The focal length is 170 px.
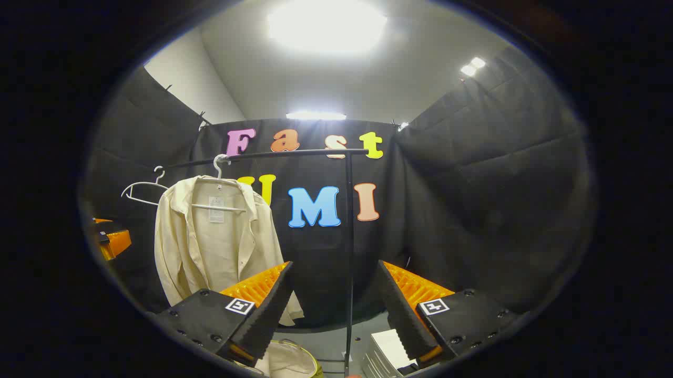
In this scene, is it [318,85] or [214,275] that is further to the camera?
[318,85]

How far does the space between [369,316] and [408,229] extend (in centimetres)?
92.5

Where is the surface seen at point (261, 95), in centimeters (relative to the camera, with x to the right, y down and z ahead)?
(-122.8, -178.1, 206.2)

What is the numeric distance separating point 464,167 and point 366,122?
3.350 ft

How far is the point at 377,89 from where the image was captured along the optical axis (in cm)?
206.0

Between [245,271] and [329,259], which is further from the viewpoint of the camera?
[329,259]

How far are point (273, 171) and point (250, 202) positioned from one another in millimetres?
687

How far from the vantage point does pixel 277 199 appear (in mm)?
1058

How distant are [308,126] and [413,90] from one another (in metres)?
1.97

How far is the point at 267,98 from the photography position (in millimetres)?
2156

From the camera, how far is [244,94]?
1.97 meters

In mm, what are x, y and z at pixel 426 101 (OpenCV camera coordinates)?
(1469, -1745, 2130)

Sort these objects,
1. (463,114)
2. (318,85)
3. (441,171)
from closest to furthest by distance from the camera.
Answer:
(463,114) < (441,171) < (318,85)

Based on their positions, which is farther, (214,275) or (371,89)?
(371,89)

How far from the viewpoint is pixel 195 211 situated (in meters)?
0.37

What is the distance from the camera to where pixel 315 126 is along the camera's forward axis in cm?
129.3

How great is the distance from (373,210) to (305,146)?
733 millimetres

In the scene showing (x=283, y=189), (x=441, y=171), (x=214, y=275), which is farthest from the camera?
(x=283, y=189)

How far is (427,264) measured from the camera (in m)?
0.80

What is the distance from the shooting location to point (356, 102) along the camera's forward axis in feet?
7.88

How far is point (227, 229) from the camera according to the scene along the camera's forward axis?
1.486ft

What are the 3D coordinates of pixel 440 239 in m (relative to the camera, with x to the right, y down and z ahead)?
(0.553, 0.283, 0.760)

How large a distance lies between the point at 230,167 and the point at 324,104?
208.4cm
